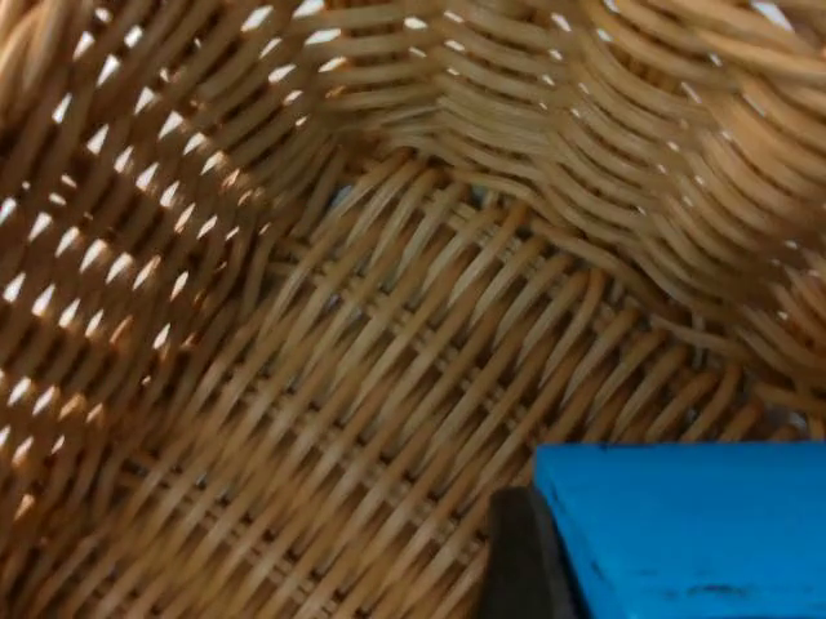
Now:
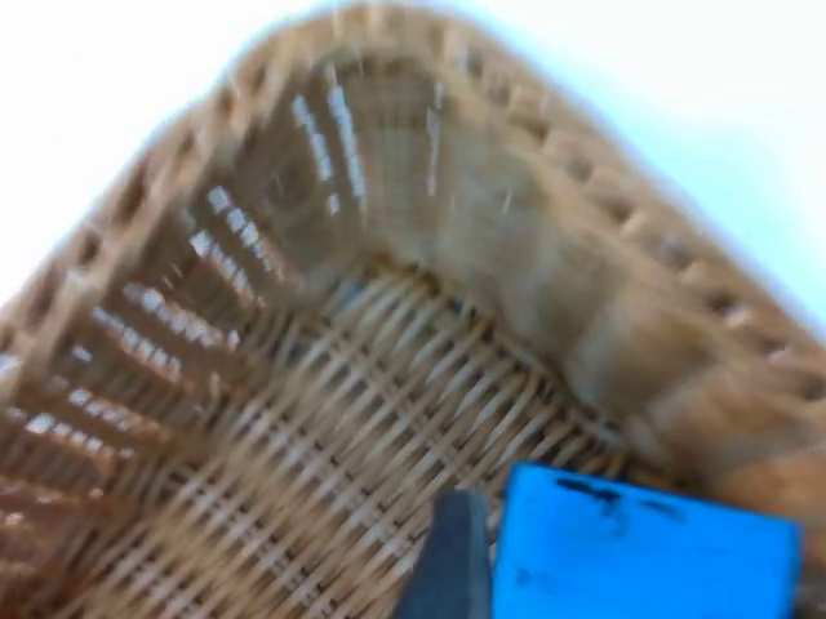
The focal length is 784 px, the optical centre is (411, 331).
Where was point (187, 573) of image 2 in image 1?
[161, 594]
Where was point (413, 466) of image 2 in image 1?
[445, 417]
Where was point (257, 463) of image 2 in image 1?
[235, 439]
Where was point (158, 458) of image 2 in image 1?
[102, 448]
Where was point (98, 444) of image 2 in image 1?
[4, 436]
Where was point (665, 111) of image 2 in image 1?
out of view
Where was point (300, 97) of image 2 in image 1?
out of view
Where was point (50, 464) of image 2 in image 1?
out of view
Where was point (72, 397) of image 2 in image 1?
out of view
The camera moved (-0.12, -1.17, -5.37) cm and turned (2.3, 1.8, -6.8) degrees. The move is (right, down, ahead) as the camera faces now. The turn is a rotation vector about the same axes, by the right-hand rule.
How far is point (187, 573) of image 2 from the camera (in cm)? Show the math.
In image 1: (161, 594)
Lens distortion: small
Without the rotation = (161, 594) rotated by (-2.3, -1.8, 6.8) degrees = (98, 599)
Parallax in x = 98 − 187 = -89 px
Pixels from centre = 98 − 411 = -313 px
Depth = (focal length × move right − pixels from centre × move ahead) / parallax = (784 × (-0.12) − (-313) × (-5.37)) / (-89) = (-94.08 − 1680.81) / (-89) = -1774.89 / (-89) = 19.9 cm
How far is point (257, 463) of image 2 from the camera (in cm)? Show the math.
In image 1: (235, 439)
Lens distortion: small
Without the rotation = (235, 439) rotated by (-2.3, -1.8, 6.8) degrees = (194, 449)
Parallax in x = 194 − 257 = -63 px
Pixels from centre = 194 − 411 = -217 px
Depth = (focal length × move right − pixels from centre × move ahead) / parallax = (784 × (-0.12) − (-217) × (-5.37)) / (-63) = (-94.08 − 1165.29) / (-63) = -1259.37 / (-63) = 20.0 cm
